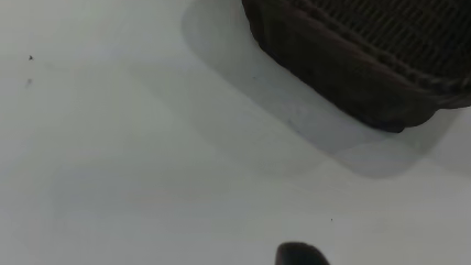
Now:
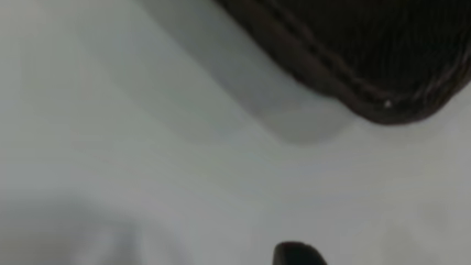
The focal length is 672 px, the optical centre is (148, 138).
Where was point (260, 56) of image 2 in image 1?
[324, 104]
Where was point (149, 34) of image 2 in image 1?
[222, 91]
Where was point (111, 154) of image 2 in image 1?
[196, 189]
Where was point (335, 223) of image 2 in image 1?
[421, 247]
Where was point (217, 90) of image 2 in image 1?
[288, 133]
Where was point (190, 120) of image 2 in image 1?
[267, 158]
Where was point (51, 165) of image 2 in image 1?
[142, 200]
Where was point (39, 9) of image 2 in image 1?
[127, 77]
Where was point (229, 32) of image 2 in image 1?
[294, 86]
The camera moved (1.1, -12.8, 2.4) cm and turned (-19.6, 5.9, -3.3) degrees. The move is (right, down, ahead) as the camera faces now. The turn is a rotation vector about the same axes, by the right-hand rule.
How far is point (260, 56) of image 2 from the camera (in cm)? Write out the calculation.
In image 1: (324, 104)
Lens distortion: small
With the camera's turn undone = (324, 104) rotated by (19.6, -5.9, 3.3) degrees = (270, -128)
Disparity in y = -128 − 56 = -184 px
Pixels from centre = -128 − 138 = -266 px
Depth = (focal length × move down − pixels from centre × move ahead) / disparity = (672 × (-12.8) − (-266) × 2.4) / (-184) = (-8601.6 − (-638.4)) / (-184) = -7963.2 / (-184) = 43.3 cm
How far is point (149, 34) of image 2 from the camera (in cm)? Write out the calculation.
In image 1: (222, 91)
Lens distortion: small
With the camera's turn undone = (222, 91) rotated by (19.6, -5.9, 3.3) degrees = (165, -152)
Disparity in y = -152 − 34 = -186 px
Pixels from centre = -152 − 138 = -290 px
Depth = (focal length × move down − pixels from centre × move ahead) / disparity = (672 × (-12.8) − (-290) × 2.4) / (-186) = (-8601.6 − (-696)) / (-186) = -7905.6 / (-186) = 42.5 cm
